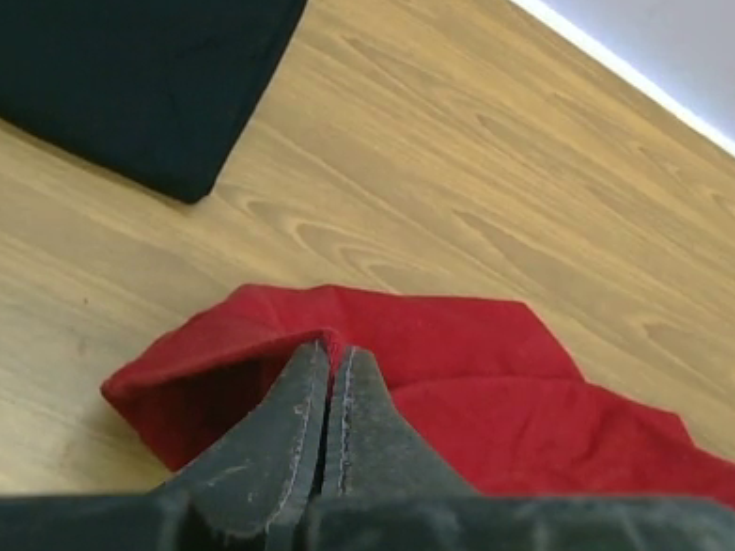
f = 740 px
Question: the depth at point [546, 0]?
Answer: That's 26.5 in.

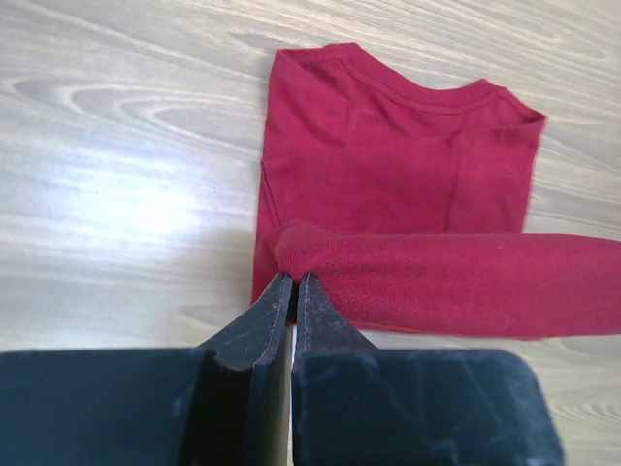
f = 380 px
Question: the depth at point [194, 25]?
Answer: That's 11.4 in.

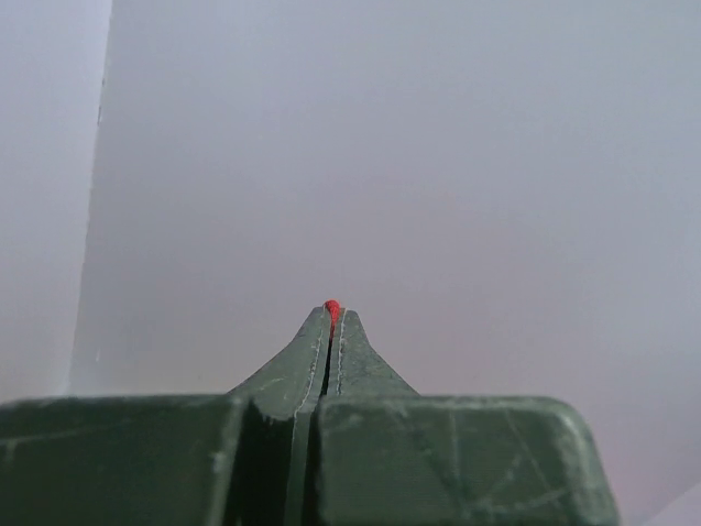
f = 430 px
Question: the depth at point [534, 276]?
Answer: That's 25.4 in.

